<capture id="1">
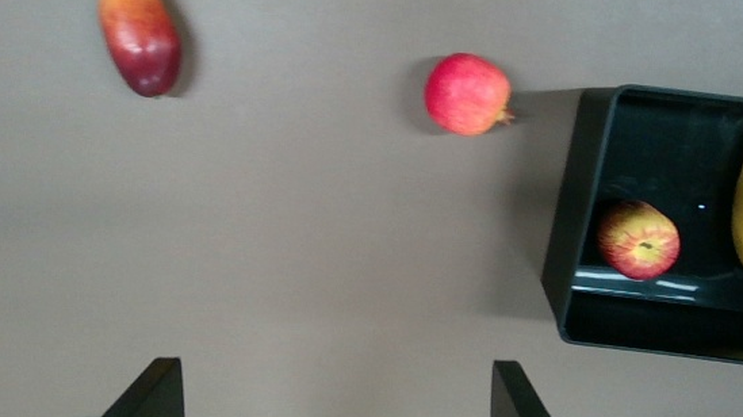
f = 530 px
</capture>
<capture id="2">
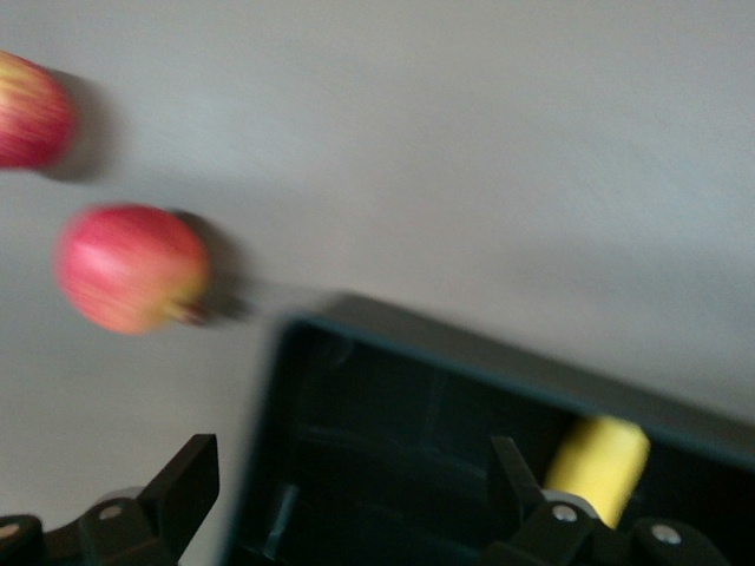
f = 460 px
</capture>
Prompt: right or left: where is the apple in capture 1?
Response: Right.

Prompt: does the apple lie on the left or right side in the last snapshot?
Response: Left.

